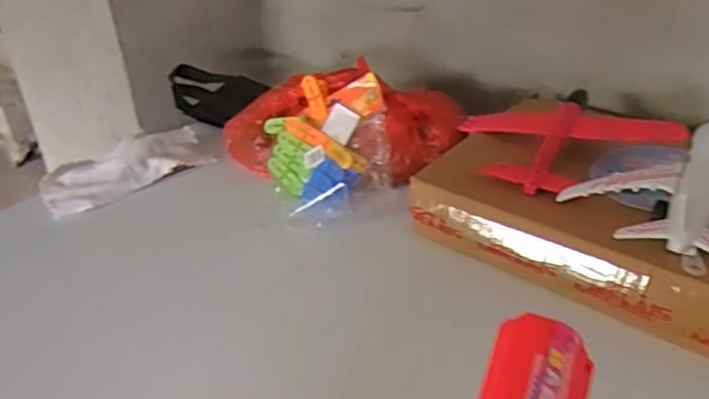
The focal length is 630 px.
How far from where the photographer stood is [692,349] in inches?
20.45

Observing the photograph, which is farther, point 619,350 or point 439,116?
point 439,116

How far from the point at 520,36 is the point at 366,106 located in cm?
30.8

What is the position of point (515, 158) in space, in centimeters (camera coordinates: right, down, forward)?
(17.1, -4.4, 66.8)

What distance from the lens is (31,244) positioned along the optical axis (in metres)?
0.692

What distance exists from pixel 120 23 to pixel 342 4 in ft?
1.186

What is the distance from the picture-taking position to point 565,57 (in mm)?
876

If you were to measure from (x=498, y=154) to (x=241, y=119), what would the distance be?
356 mm

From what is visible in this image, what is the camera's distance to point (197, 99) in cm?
100.5

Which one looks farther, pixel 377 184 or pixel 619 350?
pixel 377 184

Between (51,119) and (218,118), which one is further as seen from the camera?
(51,119)

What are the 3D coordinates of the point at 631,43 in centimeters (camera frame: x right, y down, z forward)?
(35.4, -19.9, 80.8)

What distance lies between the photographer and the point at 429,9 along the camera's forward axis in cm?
96.1

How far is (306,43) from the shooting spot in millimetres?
1157

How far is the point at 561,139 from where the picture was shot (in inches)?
27.05

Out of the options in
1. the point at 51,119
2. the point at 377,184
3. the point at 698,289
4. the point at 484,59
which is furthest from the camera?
the point at 51,119

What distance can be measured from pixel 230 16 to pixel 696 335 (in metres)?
0.943

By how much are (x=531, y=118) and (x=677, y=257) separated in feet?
0.851

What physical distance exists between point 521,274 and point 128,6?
2.489 feet

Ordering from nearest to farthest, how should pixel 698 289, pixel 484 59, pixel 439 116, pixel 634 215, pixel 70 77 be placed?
pixel 698 289
pixel 634 215
pixel 439 116
pixel 484 59
pixel 70 77

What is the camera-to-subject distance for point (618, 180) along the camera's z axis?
599mm

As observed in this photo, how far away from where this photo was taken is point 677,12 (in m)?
0.758

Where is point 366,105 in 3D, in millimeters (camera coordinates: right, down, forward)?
(14, -110, 738)
